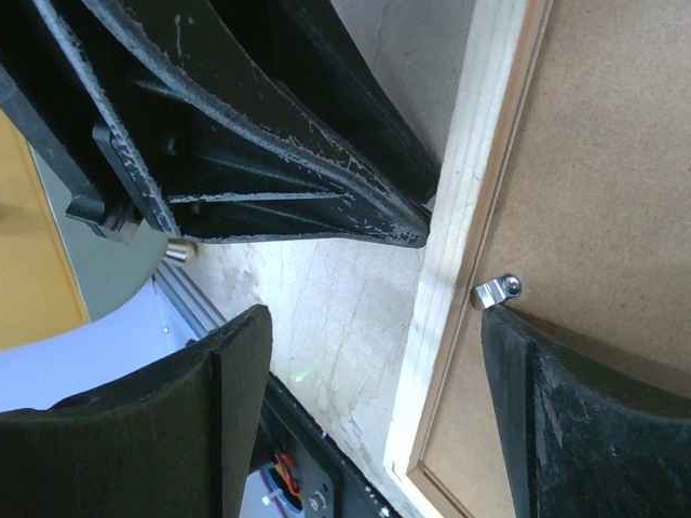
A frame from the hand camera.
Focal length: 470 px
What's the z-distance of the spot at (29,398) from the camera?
About 0.568 metres from the camera.
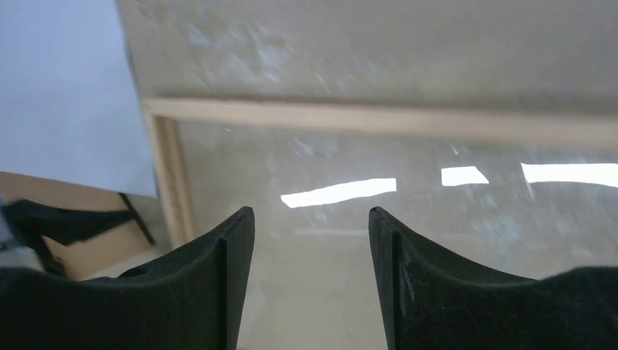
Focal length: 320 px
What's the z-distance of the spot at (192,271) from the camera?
About 0.075 metres from the camera.
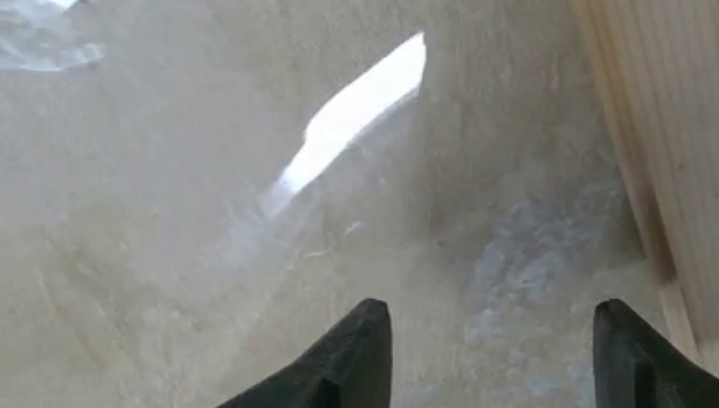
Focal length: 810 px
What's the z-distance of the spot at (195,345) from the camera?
About 0.192 metres from the camera.
